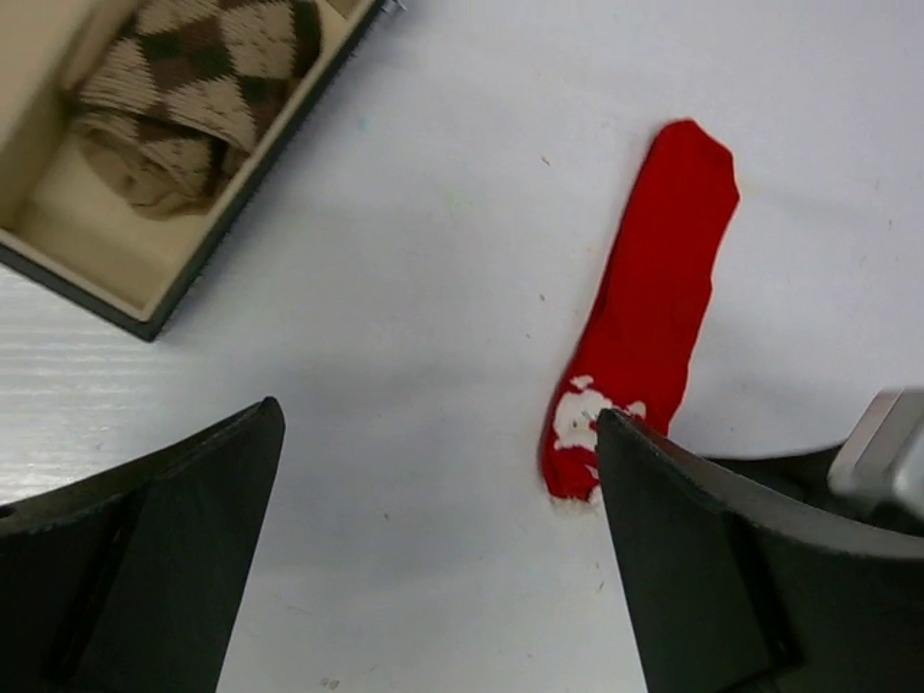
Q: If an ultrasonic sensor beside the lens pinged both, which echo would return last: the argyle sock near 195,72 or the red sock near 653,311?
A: the red sock
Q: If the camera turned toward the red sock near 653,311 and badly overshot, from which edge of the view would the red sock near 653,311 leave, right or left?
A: left
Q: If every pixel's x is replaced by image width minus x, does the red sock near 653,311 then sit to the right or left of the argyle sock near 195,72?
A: left
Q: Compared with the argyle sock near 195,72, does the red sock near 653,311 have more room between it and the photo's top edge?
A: yes
